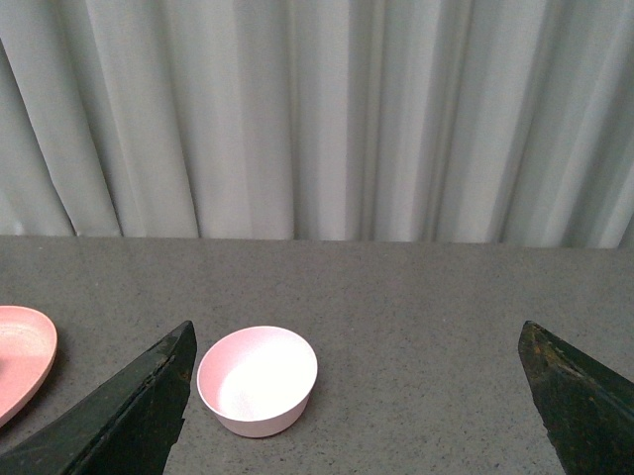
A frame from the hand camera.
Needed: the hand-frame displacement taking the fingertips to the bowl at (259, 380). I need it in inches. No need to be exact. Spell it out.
left three inches, down eleven inches, forward nine inches
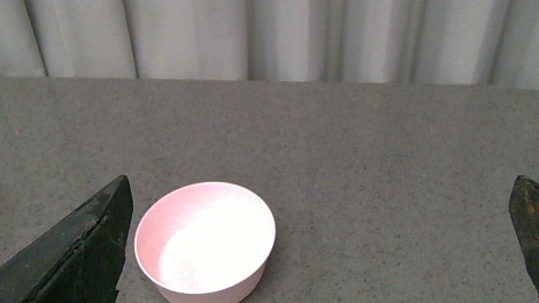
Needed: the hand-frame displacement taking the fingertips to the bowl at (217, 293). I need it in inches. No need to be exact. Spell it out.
left two inches, down ten inches, forward six inches
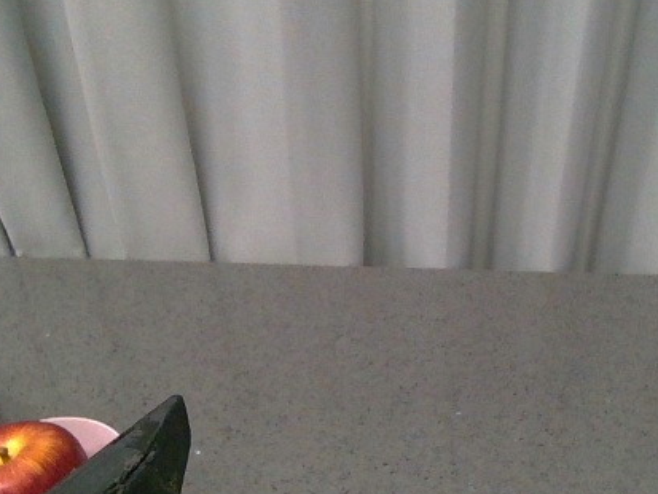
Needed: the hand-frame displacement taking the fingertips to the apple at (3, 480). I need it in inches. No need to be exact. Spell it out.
left nine inches, down eight inches, forward six inches
